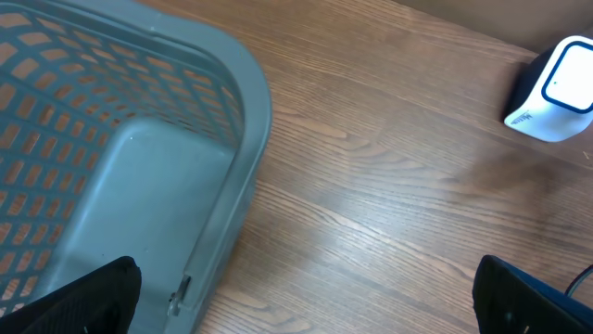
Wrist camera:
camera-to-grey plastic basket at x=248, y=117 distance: 7.6 inches
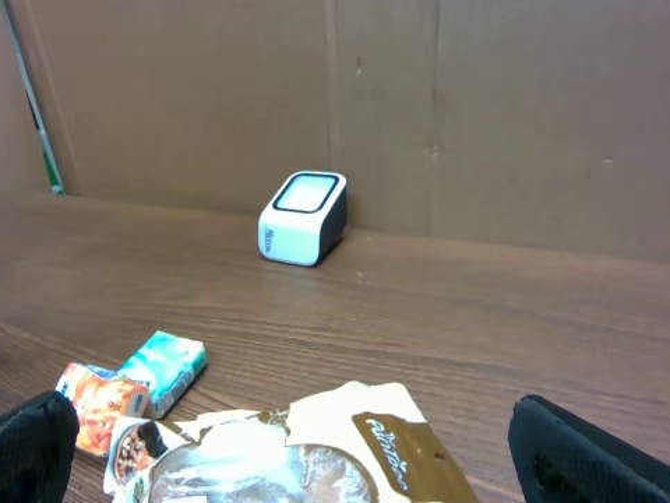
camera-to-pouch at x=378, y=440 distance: 11.4 inches
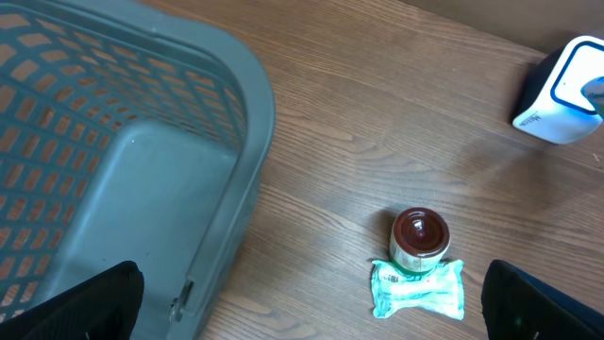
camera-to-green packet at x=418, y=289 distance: 16.1 inches
